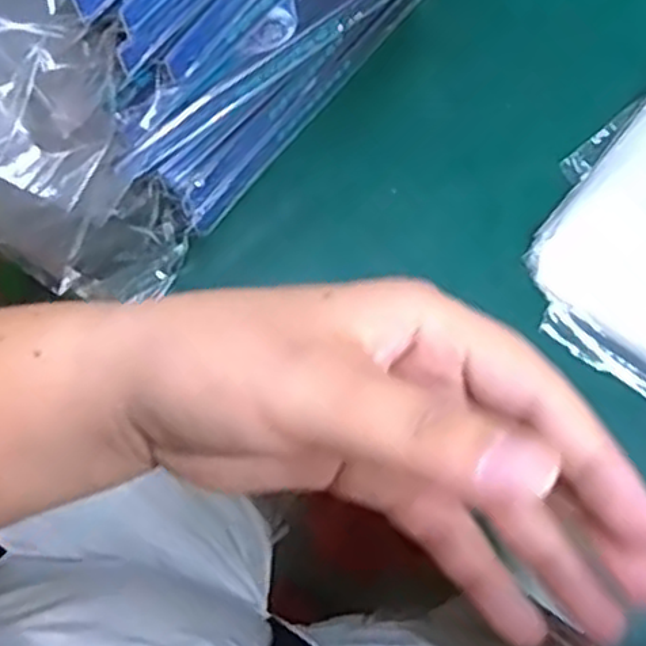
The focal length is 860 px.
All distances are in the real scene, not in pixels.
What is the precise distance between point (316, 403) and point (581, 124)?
27.2cm

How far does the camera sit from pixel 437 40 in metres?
0.417

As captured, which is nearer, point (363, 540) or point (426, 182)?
point (426, 182)

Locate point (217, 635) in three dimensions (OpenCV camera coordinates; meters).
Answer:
(-0.044, 0.136, 0.394)

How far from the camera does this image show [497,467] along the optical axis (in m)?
0.176

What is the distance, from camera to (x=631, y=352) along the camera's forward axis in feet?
1.160

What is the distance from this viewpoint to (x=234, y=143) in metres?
0.364

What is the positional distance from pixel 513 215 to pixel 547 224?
0.071ft

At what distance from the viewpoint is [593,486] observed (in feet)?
0.695

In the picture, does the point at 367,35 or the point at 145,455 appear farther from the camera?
the point at 367,35

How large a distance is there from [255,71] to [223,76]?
14mm

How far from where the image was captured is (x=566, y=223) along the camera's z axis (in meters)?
0.370

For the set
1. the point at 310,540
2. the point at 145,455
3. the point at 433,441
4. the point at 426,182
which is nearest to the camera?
the point at 433,441

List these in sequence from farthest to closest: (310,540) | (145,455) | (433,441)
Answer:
1. (310,540)
2. (145,455)
3. (433,441)

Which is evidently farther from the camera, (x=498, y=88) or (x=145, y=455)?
(x=498, y=88)

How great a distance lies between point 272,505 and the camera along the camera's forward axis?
59.3 cm

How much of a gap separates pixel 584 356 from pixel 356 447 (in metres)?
0.196

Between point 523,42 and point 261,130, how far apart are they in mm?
149

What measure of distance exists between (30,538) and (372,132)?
10.84 inches

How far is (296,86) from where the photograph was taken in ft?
1.237

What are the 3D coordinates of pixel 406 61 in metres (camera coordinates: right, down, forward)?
(0.042, -0.130, 0.412)

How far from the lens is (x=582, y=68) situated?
0.414 m

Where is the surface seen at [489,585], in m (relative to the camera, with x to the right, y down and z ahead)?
(0.047, 0.072, 0.240)
